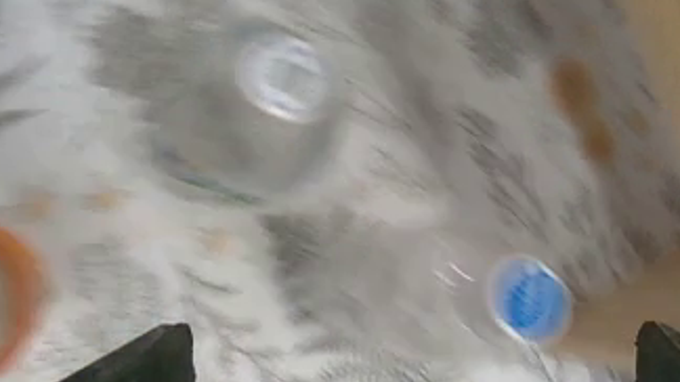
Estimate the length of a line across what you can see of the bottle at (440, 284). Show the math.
Physical size ≈ 8.3 cm
Edge pixels: (435, 359), (444, 225)
Size in pixels = √((444 − 435)² + (359 − 225)²) = 134 px
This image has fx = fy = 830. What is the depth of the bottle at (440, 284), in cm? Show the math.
Depth = focal length × physical size ÷ size in pixels = 830 × 8.3 ÷ 134 = 51.4 cm
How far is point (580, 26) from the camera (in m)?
0.553
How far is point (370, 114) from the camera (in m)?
0.497
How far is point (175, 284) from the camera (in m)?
0.453
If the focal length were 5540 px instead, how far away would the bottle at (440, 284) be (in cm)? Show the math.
Depth = focal length × physical size ÷ size in pixels = 5540 × 8.3 ÷ 134 = 343.1 cm
